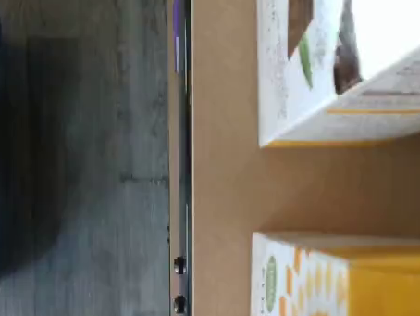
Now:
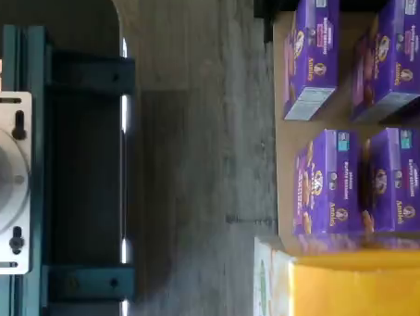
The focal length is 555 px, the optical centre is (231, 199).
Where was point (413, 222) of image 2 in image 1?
hidden
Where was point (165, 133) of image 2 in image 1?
[53, 85]
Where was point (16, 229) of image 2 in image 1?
out of view
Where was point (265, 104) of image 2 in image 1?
[163, 55]
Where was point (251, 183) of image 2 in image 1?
[147, 140]
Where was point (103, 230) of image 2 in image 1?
out of view
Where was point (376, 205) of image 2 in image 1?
hidden
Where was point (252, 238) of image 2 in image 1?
[147, 198]
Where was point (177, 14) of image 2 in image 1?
out of view
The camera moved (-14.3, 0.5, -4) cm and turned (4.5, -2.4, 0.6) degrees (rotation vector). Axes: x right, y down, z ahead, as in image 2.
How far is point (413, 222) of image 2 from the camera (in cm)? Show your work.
In image 1: hidden, so can't triangulate
Depth ≈ 74.7 cm
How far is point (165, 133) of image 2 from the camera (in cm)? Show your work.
In image 1: (53, 85)
Lens distortion: small
Without the rotation = (53, 85) rotated by (-4.5, 2.4, -0.6) degrees = (79, 133)
Shift in x = 79 - 165 = -86 px
Pixels from centre = 79 - 231 = -152 px
Depth = (focal length * move right - pixels from centre * move ahead) / shift = (555 * (-14.3) - (-152) * (-4)) / (-86) = (-7936.5 - 608) / (-86) = -8544.5 / (-86) = 99.4 cm
